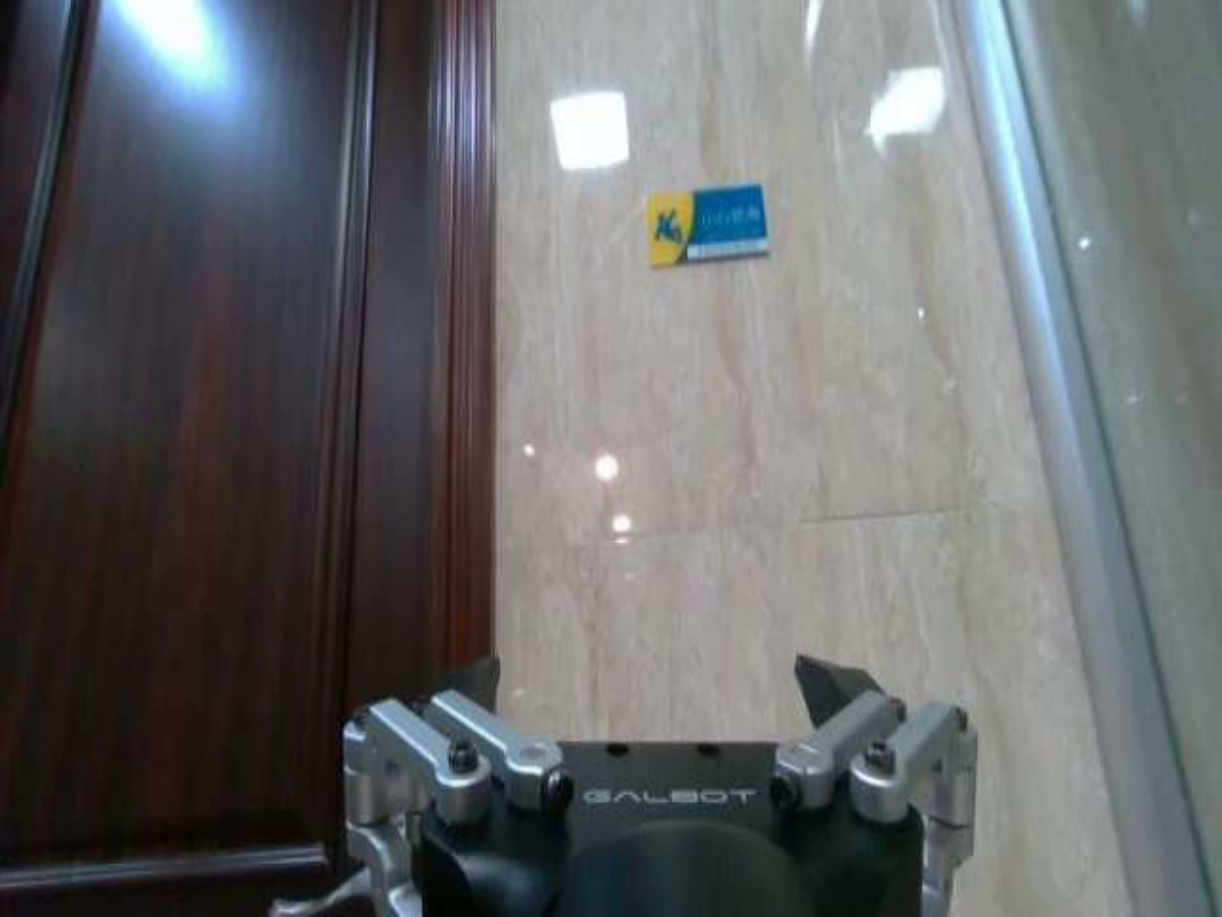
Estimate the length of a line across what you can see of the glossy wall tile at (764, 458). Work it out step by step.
Actual span ≈ 57.7 cm
Edge pixels: (497, 458), (1037, 458)
Span in pixels = 1037 - 497 = 540 px
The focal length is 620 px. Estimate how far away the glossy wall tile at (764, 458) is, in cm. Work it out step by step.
Depth = focal length · actual span / span in pixels = 620 · 57.7 / 540 = 66.2 cm
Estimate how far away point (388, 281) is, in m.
0.730
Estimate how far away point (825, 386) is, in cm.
68.0
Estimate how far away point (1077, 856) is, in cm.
56.8
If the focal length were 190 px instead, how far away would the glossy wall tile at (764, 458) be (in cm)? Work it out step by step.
Depth = focal length · actual span / span in pixels = 190 · 57.7 / 540 = 20.3 cm
